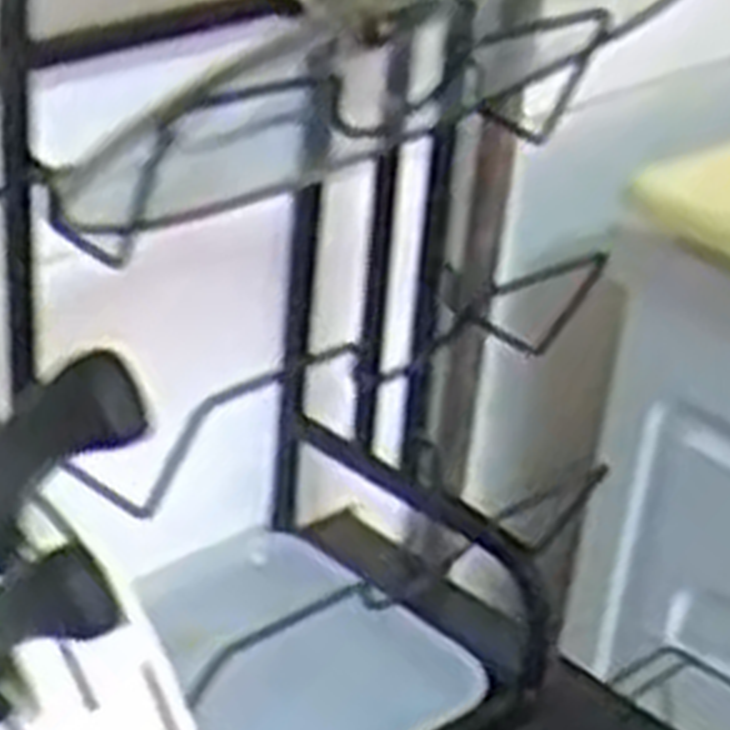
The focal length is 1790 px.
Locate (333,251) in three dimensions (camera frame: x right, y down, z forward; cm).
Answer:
(-1.6, -5.5, 88.2)

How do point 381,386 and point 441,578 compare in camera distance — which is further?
point 441,578

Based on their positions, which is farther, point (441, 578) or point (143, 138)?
point (441, 578)

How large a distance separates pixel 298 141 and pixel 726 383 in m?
0.265

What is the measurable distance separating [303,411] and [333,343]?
53mm

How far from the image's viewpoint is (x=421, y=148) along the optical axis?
0.827 metres

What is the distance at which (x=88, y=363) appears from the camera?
0.567m

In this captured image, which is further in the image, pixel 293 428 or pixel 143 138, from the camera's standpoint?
pixel 293 428

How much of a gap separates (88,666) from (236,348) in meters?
0.320

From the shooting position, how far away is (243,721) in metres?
0.830

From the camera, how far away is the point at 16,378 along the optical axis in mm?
702

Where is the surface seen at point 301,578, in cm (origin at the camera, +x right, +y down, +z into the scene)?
(-3.4, 11.6, 97.2)

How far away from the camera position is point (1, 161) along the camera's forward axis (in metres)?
0.659

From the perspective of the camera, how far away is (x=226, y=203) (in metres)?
0.866

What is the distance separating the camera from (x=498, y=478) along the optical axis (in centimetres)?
99.6

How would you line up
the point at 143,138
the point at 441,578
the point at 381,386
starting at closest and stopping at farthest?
the point at 143,138
the point at 381,386
the point at 441,578

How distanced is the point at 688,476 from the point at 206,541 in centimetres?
26.1

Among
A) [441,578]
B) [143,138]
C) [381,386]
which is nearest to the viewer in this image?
[143,138]

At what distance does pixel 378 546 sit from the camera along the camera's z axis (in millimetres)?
1032

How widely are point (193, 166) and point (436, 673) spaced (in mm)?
277

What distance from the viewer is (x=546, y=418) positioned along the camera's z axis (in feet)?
3.243

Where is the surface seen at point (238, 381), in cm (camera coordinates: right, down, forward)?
(-6.5, 0.8, 92.7)

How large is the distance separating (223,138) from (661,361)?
27.9cm
